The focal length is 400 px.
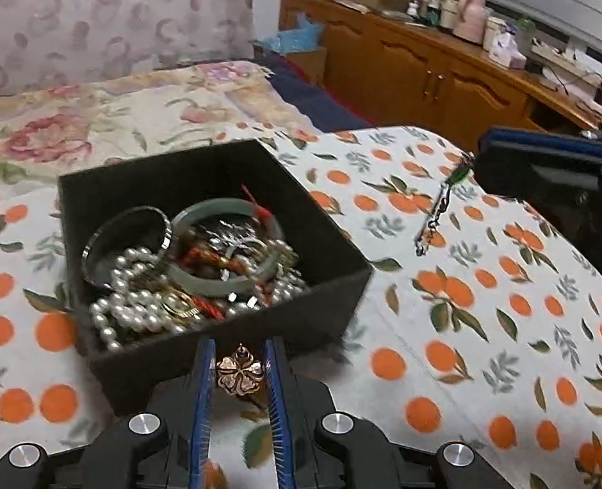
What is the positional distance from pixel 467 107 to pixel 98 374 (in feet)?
4.91

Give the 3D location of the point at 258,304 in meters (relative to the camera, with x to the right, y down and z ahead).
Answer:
(-0.022, 0.031, 0.202)

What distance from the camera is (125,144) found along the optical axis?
2.838 feet

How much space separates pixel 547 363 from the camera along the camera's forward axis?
228mm

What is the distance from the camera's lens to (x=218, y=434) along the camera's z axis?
16.4cm

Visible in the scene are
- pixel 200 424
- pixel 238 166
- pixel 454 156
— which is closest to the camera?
pixel 200 424

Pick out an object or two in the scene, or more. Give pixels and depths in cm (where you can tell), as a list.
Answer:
- green bangle [203, 214]
- rose-gold flower brooch [239, 374]: 12.4 cm
- wooden cabinet [433, 70]: 138.5 cm
- floral quilt [88, 129]: 90.2 cm

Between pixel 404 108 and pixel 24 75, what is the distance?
178.3cm

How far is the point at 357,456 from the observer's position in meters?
0.07

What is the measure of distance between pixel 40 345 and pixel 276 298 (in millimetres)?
132

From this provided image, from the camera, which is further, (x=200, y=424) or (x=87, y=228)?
(x=87, y=228)

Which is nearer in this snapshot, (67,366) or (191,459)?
(191,459)

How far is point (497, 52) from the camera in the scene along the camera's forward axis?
48.01 inches

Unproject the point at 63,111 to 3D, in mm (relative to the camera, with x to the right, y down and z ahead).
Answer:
(-682, -400, 958)

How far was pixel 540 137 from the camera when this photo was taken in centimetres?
12.5

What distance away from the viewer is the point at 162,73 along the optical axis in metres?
1.23

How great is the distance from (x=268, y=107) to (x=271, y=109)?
13 millimetres

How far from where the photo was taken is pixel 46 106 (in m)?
0.97
